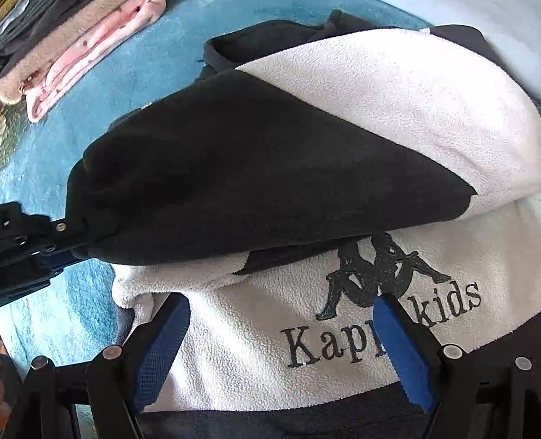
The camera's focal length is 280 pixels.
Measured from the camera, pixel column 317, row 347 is 5.6 inches away.
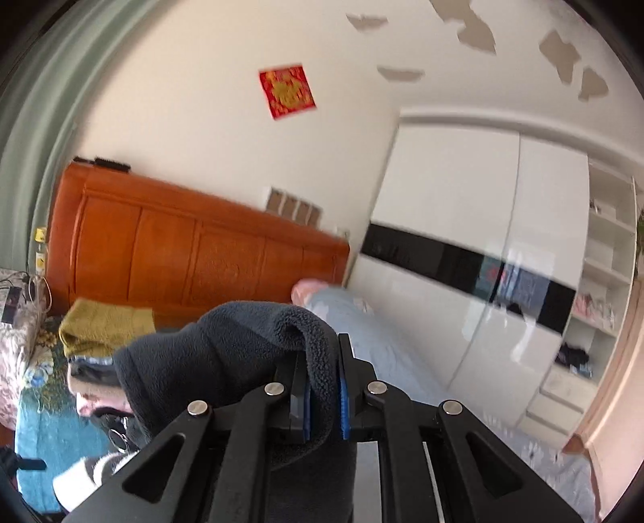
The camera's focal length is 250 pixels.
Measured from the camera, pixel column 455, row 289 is 56.1 inches away.
